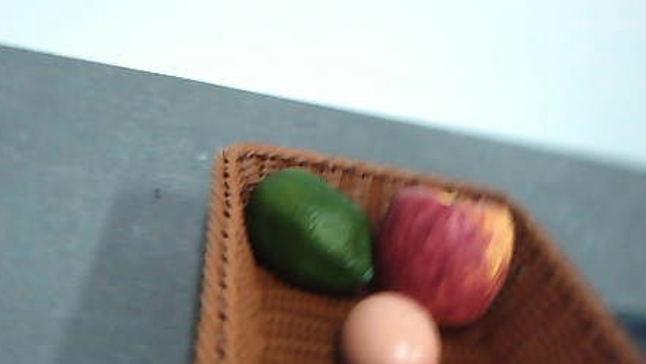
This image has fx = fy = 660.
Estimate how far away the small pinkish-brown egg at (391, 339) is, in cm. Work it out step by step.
Physical size ≈ 4.5 cm
Edge pixels: (345, 323), (439, 356)
Size in the image = √((439 - 345)² + (356 - 323)²) = 100 px
Distance from the camera = focal length × physical size / size in the image = 660 × 4.5 / 100 = 29.7 cm
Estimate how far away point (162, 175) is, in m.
0.498
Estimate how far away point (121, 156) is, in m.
0.513
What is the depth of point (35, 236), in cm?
39.4
